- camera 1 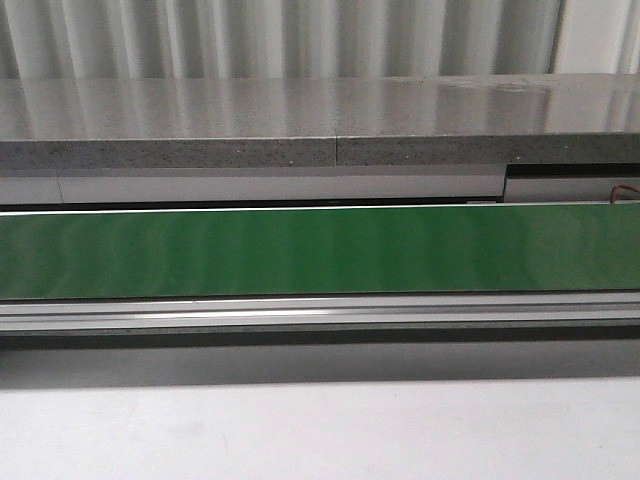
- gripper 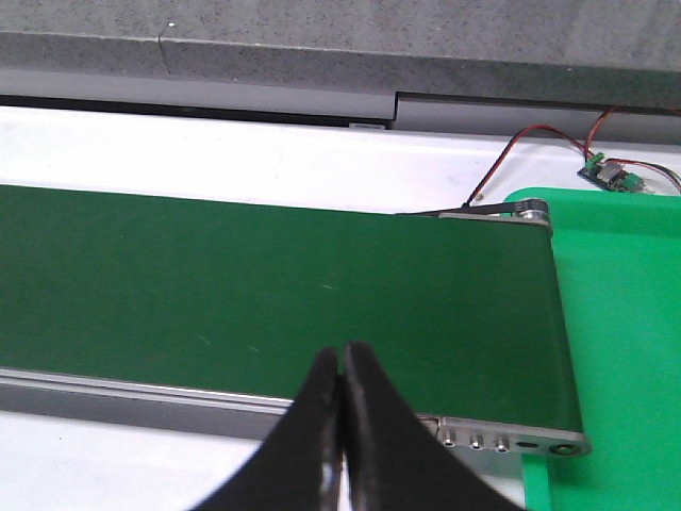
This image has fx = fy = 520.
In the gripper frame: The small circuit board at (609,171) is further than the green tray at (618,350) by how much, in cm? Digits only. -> 11.2
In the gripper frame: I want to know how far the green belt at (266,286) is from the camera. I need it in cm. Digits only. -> 34.4
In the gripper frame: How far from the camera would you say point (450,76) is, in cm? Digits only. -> 48.2
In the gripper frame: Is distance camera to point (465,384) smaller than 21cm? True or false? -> false
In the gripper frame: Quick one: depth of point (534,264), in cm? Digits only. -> 35.1
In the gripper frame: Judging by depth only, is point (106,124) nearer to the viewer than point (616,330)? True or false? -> false
